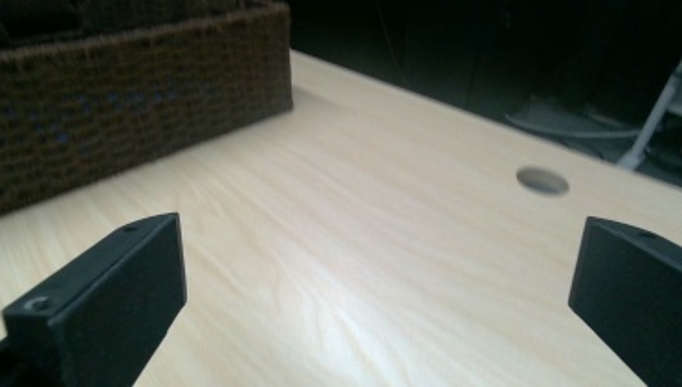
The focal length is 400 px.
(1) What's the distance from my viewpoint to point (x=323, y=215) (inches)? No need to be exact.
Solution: About 13 inches.
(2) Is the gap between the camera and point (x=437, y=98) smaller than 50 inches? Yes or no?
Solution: No.
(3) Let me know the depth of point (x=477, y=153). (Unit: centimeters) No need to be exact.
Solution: Estimated at 43 centimeters.
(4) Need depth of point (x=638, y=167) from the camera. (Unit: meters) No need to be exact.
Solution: Roughly 1.73 meters from the viewpoint.
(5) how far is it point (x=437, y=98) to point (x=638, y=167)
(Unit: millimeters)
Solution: They're about 919 millimeters apart.
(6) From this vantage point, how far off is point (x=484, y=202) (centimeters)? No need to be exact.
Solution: About 36 centimeters from the camera.
